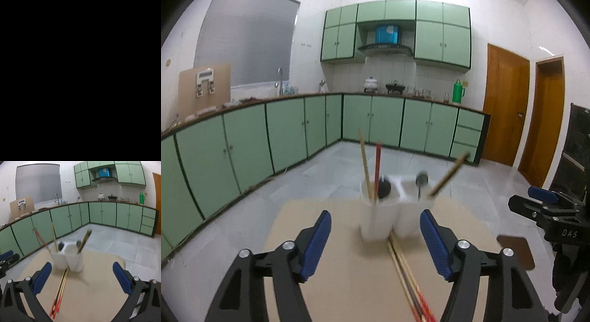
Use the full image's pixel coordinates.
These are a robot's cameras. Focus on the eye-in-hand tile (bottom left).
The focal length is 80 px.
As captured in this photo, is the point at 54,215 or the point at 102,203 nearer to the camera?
the point at 54,215

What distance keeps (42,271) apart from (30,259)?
1547 millimetres

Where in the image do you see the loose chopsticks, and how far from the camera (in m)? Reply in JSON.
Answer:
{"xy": [60, 289], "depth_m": 0.266}

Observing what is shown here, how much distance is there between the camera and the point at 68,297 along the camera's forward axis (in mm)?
238

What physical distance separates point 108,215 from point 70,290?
2199 millimetres

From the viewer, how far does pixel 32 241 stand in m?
1.33

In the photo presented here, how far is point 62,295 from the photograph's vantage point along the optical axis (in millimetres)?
243

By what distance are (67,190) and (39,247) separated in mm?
2025

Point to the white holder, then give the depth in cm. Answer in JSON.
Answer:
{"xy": [69, 261], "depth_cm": 31.1}

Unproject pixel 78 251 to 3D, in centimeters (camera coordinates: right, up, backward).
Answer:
(-0.8, -3.7, -28.3)

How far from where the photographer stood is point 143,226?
1.44m

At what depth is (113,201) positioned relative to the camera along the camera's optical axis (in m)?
1.73

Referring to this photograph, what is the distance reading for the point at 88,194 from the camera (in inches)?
103.00

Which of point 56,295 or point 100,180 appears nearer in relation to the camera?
point 56,295

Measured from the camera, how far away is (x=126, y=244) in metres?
1.31

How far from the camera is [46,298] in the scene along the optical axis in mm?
227

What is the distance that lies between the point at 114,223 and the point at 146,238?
1039 mm

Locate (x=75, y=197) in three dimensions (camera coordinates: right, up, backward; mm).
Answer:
(-190, 1637, -2471)

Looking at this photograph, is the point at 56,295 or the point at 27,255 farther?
the point at 27,255
